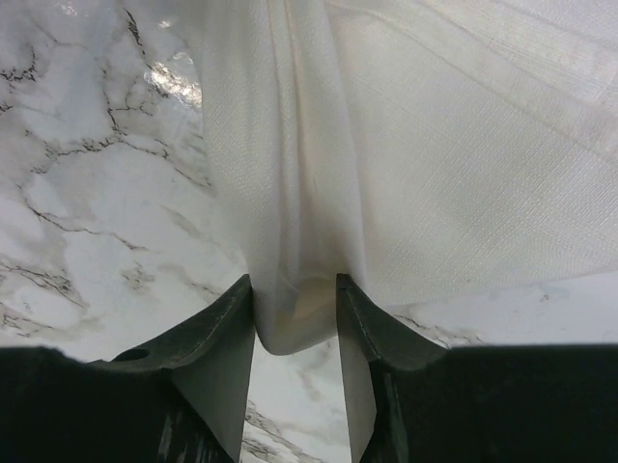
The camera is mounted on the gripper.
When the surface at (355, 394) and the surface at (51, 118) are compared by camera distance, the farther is the surface at (51, 118).
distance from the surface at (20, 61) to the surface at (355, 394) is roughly 164 millimeters
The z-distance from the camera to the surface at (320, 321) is 159 millimeters.
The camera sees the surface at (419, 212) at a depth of 147 millimeters.
